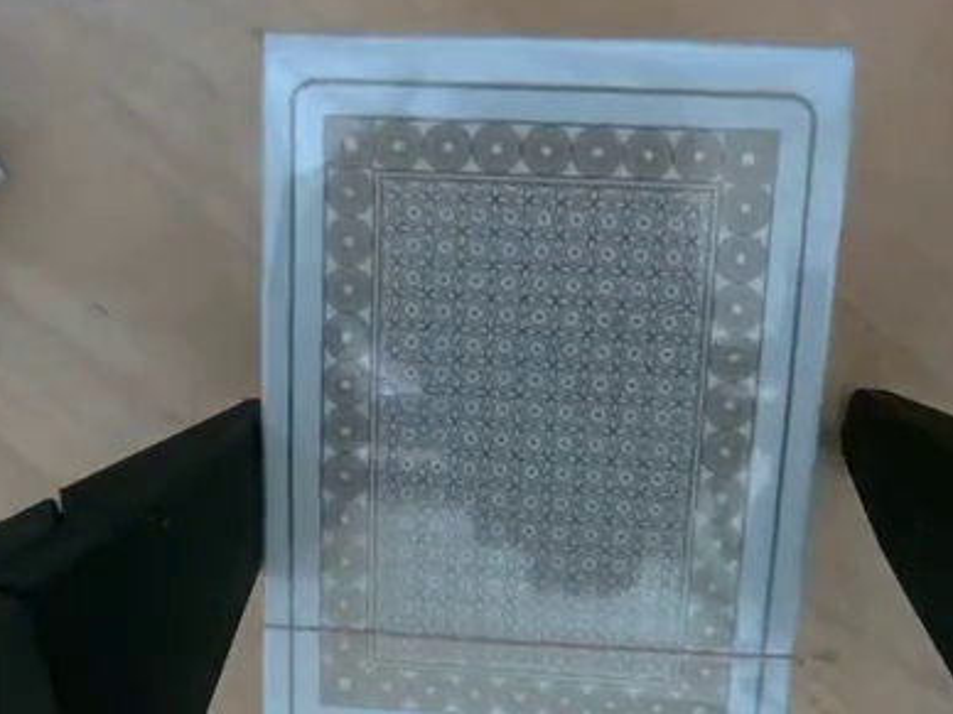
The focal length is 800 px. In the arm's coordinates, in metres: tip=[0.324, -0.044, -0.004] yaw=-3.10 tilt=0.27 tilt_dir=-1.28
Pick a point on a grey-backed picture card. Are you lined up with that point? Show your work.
Grey-backed picture card: at (556, 209)
Where the gripper would land: (561, 418)
Gap right in the image ~ -0.001 m
Gap up in the image ~ 0.029 m
Image right, in the arm's axes = (cos(yaw), sin(yaw)) = (cos(-3.10), sin(-3.10)) = (-0.999, -0.042)
Image up, in the arm's axes = (-sin(yaw), cos(yaw)) = (0.042, -0.999)
Move = gap right * image right + gap up * image up = -0.001 * (-0.999, -0.042) + 0.029 * (0.042, -0.999) = (0.002, -0.029) m
New position = tip + move = (0.324, -0.044) + (0.002, -0.029) = (0.326, -0.073) m
Distance to move = sqrt(0.002**2 + (-0.029)**2) = 0.029 m
Lined up (within 0.02 m)? 0.029 >= 0.02, so no
